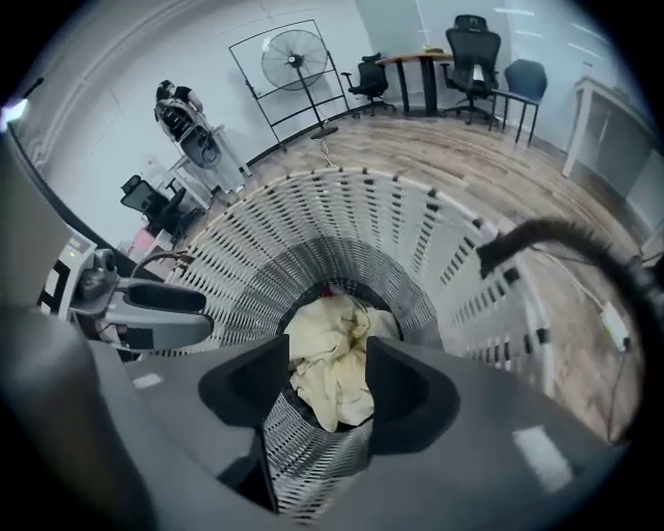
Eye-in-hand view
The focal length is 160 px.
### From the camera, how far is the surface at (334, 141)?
Approx. 1.417 metres

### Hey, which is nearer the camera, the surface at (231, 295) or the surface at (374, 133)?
The surface at (231, 295)

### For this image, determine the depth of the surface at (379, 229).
Approx. 0.204 metres

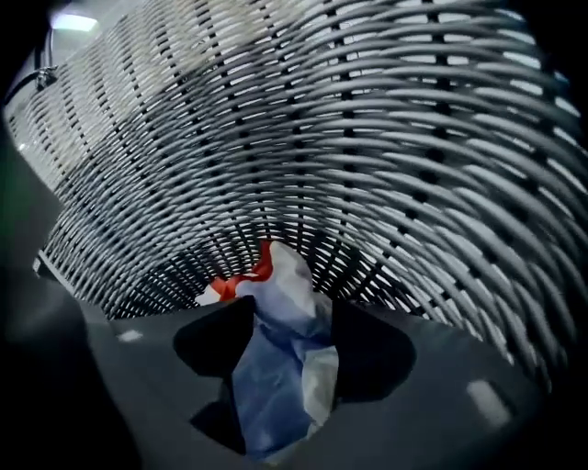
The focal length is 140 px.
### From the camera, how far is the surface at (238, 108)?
Approx. 0.074 metres

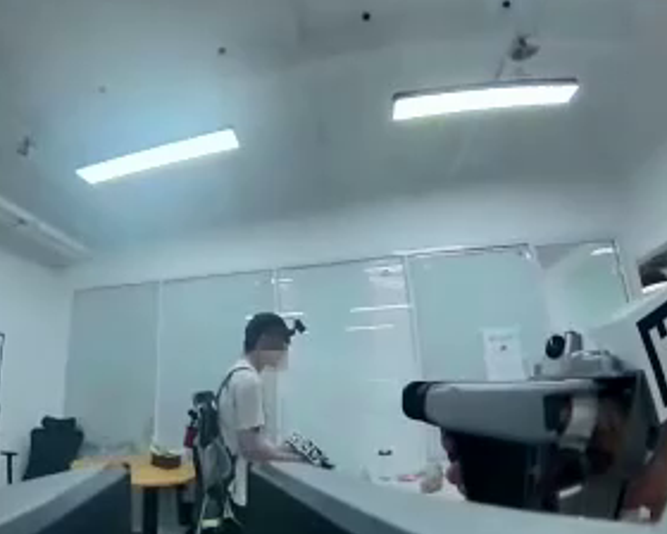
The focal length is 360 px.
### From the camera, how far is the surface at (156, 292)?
Approx. 3.050 metres

